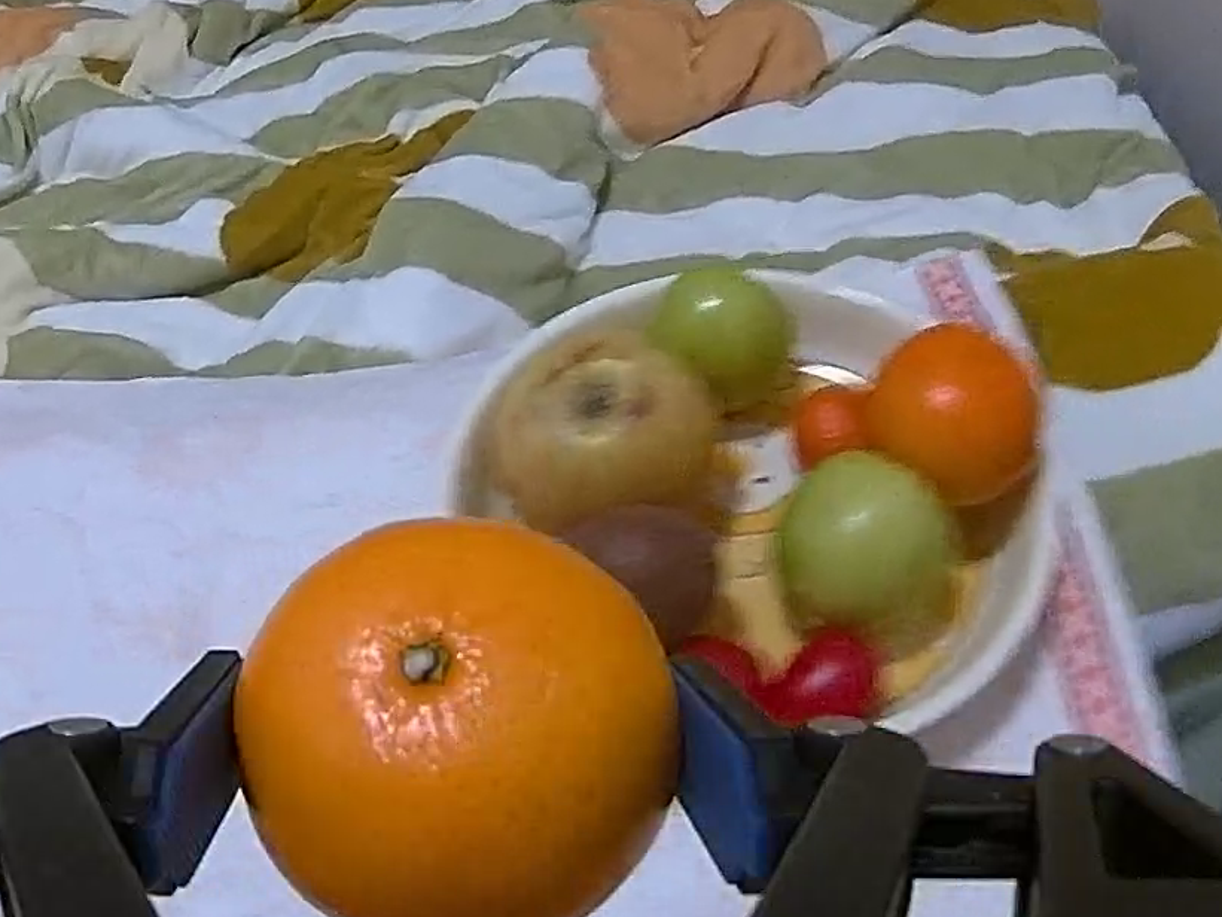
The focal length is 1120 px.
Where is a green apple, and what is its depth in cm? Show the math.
Location: (718, 317)
Endpoints: (673, 281), (782, 380)
Apparent size = √((782 − 673)² + (380 − 281)²) = 147 px
Real size ≈ 5.1 cm
Depth = focal length × real size ÷ apparent size = 1120 × 5.1 ÷ 147 = 38.9 cm
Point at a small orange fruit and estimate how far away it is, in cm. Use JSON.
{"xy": [453, 707], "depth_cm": 11.2}
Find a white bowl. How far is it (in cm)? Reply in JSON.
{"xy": [850, 331], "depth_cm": 39.3}
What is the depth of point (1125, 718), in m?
0.282
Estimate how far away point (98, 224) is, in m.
0.896
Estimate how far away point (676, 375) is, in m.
0.338
